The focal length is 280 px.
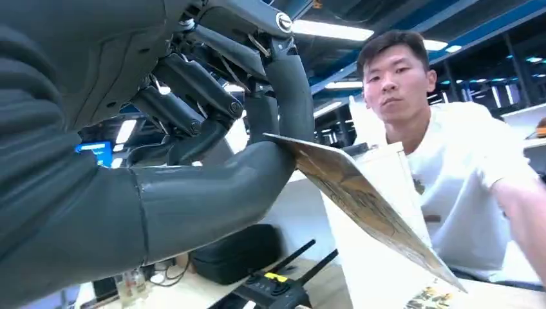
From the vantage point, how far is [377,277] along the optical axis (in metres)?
0.417

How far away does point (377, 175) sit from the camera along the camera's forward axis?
17.26 inches

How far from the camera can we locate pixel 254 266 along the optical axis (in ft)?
2.380

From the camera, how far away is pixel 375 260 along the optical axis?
1.364 ft

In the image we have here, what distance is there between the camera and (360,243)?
1.322 feet

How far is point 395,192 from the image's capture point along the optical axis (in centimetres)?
45.8

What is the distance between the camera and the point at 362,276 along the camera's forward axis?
15.89 inches

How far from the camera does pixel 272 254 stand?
2.477ft
